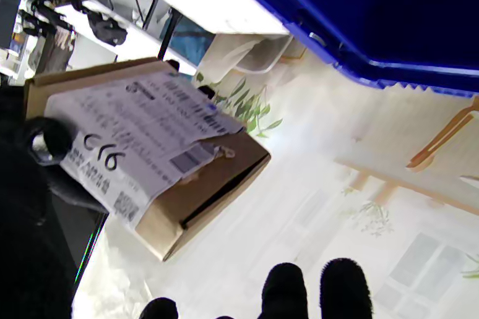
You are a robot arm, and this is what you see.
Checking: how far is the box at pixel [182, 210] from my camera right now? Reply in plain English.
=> That's 6.3 inches.
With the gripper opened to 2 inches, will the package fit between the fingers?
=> Nope.
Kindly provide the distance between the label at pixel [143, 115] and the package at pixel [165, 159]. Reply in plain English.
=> roughly 1.3 inches
